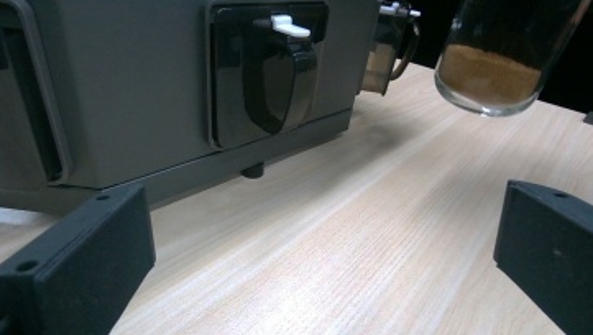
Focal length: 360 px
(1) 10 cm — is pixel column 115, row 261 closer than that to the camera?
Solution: Yep.
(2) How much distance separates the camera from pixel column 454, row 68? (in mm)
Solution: 221 mm.
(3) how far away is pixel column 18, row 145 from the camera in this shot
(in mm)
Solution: 147 mm.
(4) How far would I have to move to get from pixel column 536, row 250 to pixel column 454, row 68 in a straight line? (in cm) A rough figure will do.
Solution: 17 cm.
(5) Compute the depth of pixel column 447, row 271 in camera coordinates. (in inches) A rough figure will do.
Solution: 8 in.
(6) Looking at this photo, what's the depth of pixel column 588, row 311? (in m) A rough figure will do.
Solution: 0.07 m.
